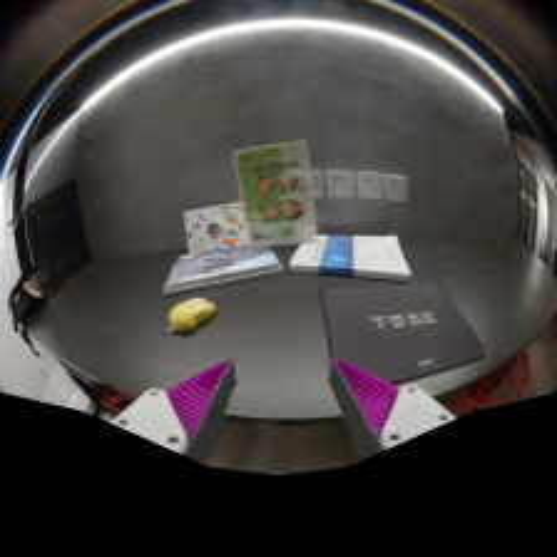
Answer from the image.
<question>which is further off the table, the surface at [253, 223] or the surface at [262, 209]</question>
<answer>It's the surface at [262, 209].</answer>
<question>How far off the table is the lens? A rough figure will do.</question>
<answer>It's 25 centimeters up.</answer>
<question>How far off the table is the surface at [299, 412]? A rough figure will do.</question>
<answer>It's 0 centimeters up.</answer>
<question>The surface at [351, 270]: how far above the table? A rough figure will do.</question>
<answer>It's 2 centimeters up.</answer>
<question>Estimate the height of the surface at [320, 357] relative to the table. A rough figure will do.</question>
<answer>It's 0 centimeters up.</answer>
